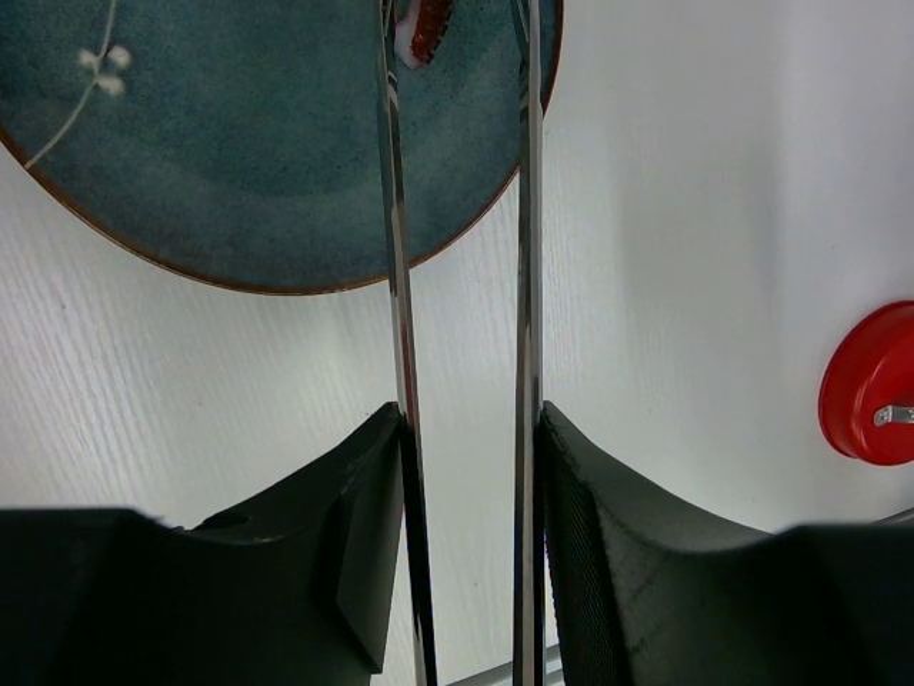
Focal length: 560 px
Operator: Would moving the gripper 190 mm in its pointing direction leave it still before the blue-grey round ceramic plate located at (217, 146)?
Robot: No
Operator: Question for the scene: gripper goes 200 mm ahead in its facing direction — is the red lid located at (867, 379) still beyond it?
Robot: No
Operator: How far left/right must the TCP travel to sit in line with the blue-grey round ceramic plate located at (217, 146) (mm)?
Robot: 97 mm left
Operator: Would lining up on the red lid located at (867, 379) mean heading right?
Robot: Yes
